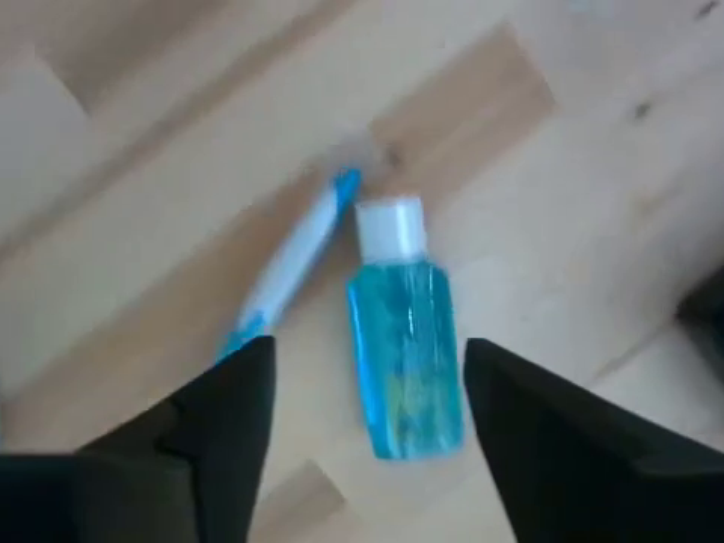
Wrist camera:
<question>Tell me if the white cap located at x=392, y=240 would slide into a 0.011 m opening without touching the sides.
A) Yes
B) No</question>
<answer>B)</answer>
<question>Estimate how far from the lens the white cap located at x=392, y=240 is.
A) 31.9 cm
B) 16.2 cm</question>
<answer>B)</answer>
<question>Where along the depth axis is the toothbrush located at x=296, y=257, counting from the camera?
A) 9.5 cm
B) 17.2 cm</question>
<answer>B)</answer>
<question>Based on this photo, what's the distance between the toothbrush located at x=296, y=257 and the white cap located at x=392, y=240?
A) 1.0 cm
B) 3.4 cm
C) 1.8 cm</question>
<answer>B)</answer>
